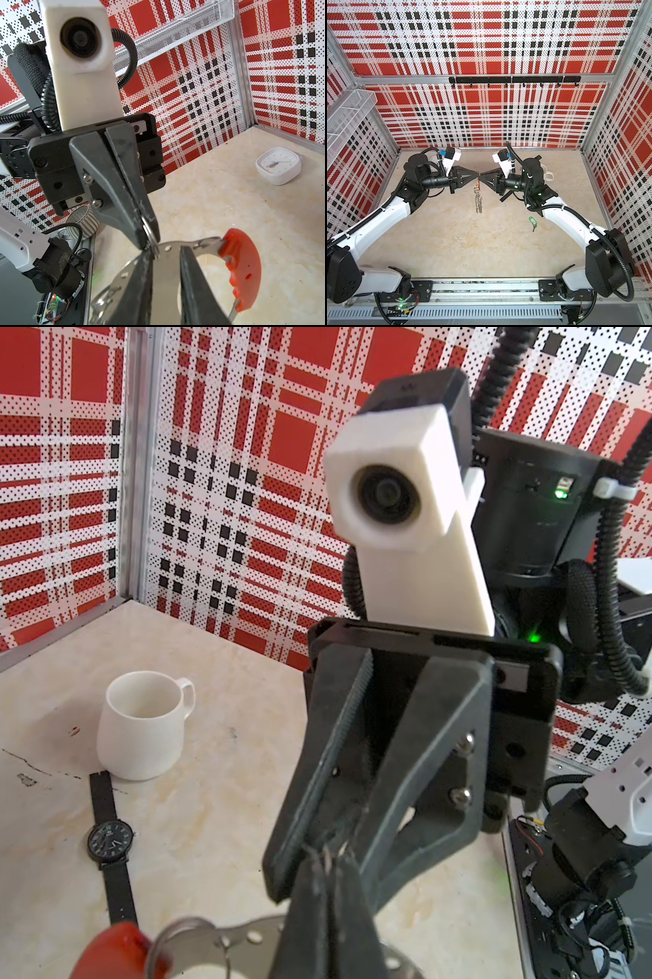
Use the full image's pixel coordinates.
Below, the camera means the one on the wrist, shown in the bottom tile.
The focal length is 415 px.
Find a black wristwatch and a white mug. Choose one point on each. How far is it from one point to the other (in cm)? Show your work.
Black wristwatch: at (112, 843), depth ≈ 40.4 cm
White mug: at (144, 730), depth ≈ 43.9 cm
Gap across the image ≈ 9.9 cm
Depth gap = 43.9 - 40.4 = 3.5 cm
Straight-line distance = √(gap across the image² + depth gap²) = √(9.9² + 3.5²) = 10.5 cm
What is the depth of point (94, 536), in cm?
70.5
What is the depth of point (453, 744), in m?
0.124
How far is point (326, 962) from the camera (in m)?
0.068
